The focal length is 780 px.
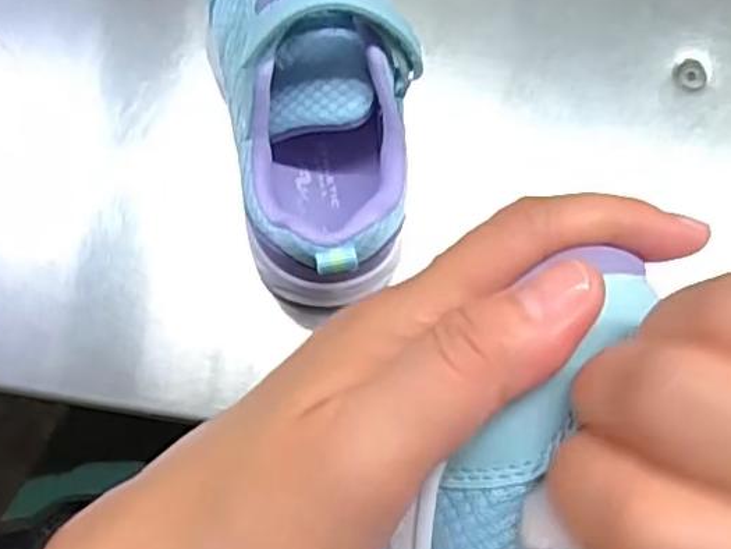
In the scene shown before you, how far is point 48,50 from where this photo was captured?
0.330 m

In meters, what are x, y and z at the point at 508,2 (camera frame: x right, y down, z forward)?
(0.060, -0.114, 0.342)

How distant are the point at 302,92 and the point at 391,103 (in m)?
0.033

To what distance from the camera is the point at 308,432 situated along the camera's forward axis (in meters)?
0.151

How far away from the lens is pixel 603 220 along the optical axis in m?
0.176

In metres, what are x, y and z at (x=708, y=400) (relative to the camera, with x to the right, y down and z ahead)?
(0.053, 0.020, 0.122)

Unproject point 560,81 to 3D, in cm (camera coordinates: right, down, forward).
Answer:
(8.2, -8.0, 33.7)

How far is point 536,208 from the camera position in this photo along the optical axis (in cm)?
17.4

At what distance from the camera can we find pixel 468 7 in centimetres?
34.1

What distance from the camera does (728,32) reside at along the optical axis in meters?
0.344

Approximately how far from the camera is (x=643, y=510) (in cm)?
11.7

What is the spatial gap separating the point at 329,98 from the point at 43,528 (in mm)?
165

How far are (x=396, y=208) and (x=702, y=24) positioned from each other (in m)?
0.175

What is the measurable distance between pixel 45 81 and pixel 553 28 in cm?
21.3

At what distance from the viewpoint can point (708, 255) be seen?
0.322 metres

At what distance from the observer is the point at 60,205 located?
1.054ft

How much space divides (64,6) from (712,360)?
0.990ft
